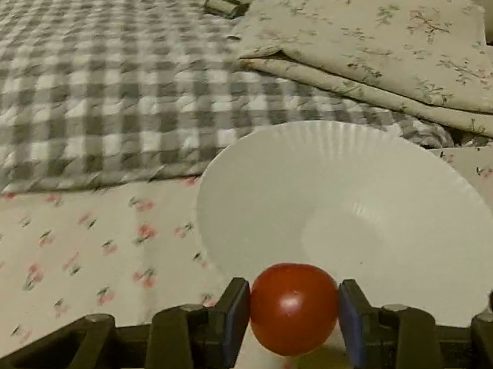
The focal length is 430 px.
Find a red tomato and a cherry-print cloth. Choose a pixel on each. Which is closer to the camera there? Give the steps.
Red tomato: at (294, 308), depth ≈ 14.2 cm
Cherry-print cloth: at (11, 261), depth ≈ 24.7 cm
Comparison: 14.2 < 24.7
Closer: red tomato
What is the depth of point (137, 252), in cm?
27.1
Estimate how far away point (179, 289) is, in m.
0.26
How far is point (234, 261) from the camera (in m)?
0.25
